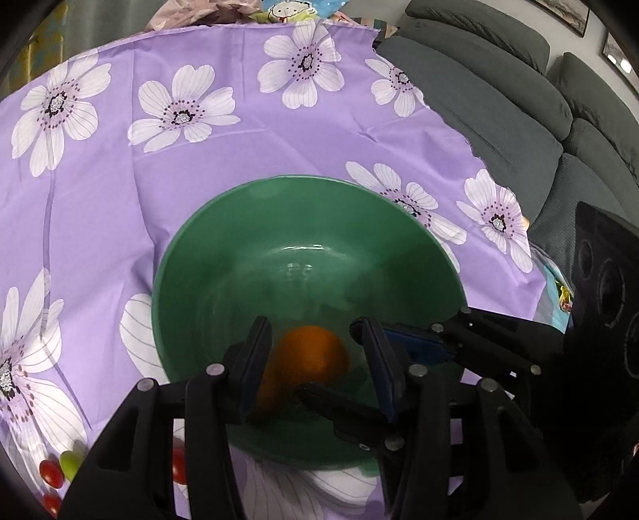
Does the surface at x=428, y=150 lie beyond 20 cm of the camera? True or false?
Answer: true
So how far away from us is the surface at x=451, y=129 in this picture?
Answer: I'd estimate 45.8 cm.
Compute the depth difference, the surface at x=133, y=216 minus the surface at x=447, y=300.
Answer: My estimate is 3.9 cm.
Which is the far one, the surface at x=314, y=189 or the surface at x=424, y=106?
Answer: The surface at x=424, y=106 is further.
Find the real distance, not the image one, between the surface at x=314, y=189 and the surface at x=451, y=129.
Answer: Around 47.6 cm.
